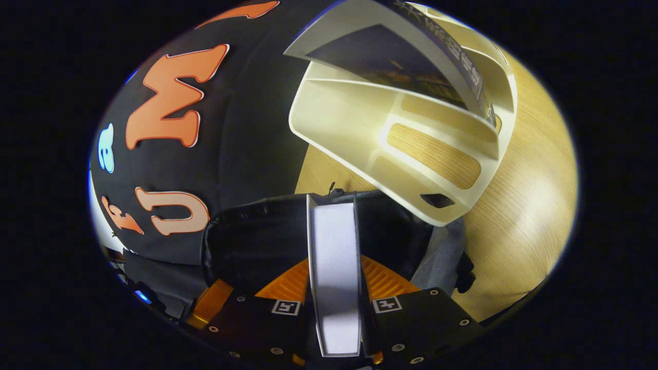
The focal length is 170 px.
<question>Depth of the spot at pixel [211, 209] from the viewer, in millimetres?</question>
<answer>543 millimetres</answer>
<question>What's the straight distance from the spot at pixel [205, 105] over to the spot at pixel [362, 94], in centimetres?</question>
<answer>41.6 centimetres</answer>
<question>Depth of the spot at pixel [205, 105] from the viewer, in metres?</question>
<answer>0.301 metres</answer>
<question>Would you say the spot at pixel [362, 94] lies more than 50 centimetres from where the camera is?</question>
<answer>No</answer>
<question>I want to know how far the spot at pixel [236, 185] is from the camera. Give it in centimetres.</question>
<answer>55.6 centimetres</answer>
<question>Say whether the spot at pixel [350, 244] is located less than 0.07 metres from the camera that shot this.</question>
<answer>No</answer>
